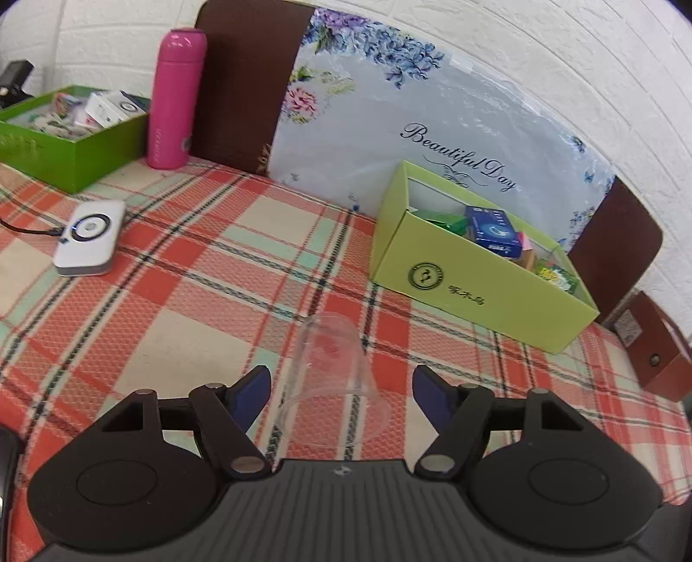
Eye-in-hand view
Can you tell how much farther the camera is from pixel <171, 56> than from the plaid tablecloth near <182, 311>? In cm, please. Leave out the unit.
3.7
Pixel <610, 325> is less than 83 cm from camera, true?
yes
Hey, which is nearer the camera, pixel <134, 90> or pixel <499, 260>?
pixel <499, 260>
